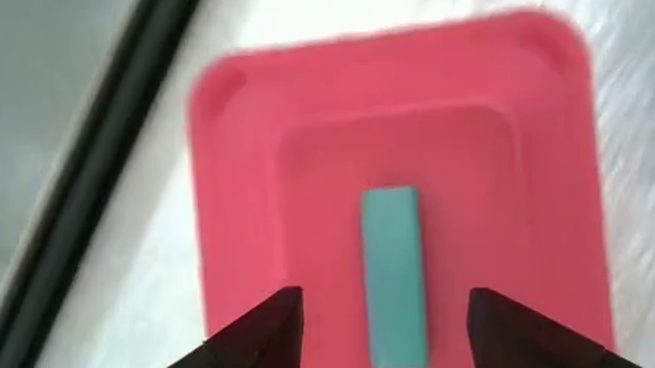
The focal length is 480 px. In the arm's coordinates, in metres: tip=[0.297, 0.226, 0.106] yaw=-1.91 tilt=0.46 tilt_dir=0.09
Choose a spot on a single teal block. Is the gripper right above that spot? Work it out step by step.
Single teal block: pixel (396, 276)
Spot straight below the gripper: (397, 291)
Gap right in the image: about 0.000 m
Gap up in the image: about 0.006 m
Image right, in the arm's axes = (cos(yaw), sin(yaw)) = (cos(-1.91), sin(-1.91)) = (-0.333, -0.943)
Image up, in the arm's axes = (-sin(yaw), cos(yaw)) = (0.943, -0.333)
Move = gap right * image right + gap up * image up = 0.000 * (-0.333, -0.943) + 0.006 * (0.943, -0.333) = (0.006, -0.002) m
Target = tip + move = (0.297, 0.226) + (0.006, -0.002) = (0.303, 0.224) m
Length of the move = sqrt(0.006^2 + (-0.002)^2) = 0.006 m
Lined up (within 0.02 m)? 0.006 < 0.02, so yes
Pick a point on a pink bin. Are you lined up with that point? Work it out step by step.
Pink bin: pixel (251, 182)
Spot straight below the gripper: (397, 291)
Gap right in the image: about -0.063 m
Gap up in the image: about 0.048 m
Image right, in the arm's axes = (cos(yaw), sin(yaw)) = (cos(-1.91), sin(-1.91)) = (-0.333, -0.943)
Image up, in the arm's axes = (-sin(yaw), cos(yaw)) = (0.943, -0.333)
Move = gap right * image right + gap up * image up = -0.063 * (-0.333, -0.943) + 0.048 * (0.943, -0.333) = (0.066, 0.043) m
Target = tip + move = (0.297, 0.226) + (0.066, 0.043) = (0.363, 0.269) m
Length of the move = sqrt(0.066^2 + 0.043^2) = 0.079 m
Lined up (within 0.02 m)? 0.079 >= 0.02, so no
